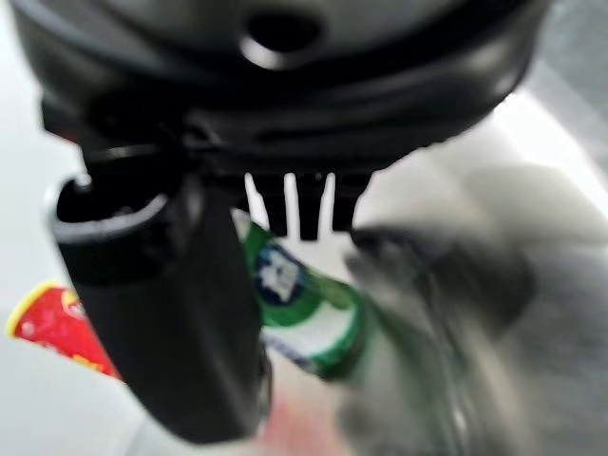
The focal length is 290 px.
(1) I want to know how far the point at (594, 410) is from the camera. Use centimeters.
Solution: 12.0
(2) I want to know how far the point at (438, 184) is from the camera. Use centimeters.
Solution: 17.1
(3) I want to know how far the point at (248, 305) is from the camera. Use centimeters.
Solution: 8.0
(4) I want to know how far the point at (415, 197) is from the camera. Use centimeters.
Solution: 17.8
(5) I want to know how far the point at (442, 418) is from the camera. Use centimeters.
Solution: 13.1
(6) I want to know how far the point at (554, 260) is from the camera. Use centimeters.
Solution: 14.7
